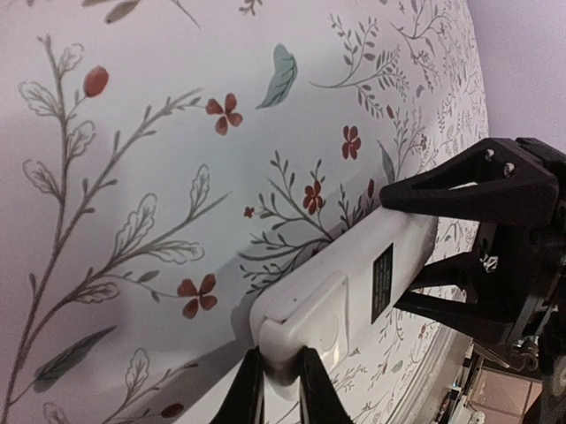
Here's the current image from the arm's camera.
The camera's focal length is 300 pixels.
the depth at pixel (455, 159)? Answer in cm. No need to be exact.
~14 centimeters

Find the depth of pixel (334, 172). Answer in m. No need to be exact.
~0.13 meters

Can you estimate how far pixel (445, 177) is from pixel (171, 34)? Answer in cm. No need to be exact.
~13 centimeters

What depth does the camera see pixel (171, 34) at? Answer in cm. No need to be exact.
~7 centimeters

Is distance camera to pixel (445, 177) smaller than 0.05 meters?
Nope

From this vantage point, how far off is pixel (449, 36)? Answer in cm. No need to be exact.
~27 centimeters

